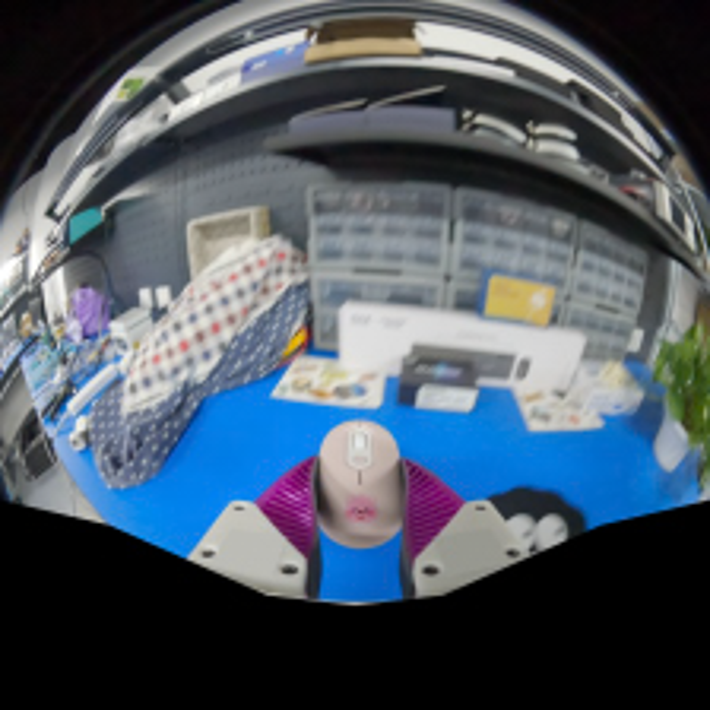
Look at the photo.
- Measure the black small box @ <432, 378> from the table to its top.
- 6.3 centimetres
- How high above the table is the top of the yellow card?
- 22.7 centimetres
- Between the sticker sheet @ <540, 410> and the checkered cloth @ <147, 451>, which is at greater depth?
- The sticker sheet
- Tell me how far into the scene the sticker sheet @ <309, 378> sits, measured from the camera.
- 57.4 centimetres
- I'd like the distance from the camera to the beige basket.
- 74.4 centimetres
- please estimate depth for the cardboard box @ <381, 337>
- 54.8 centimetres
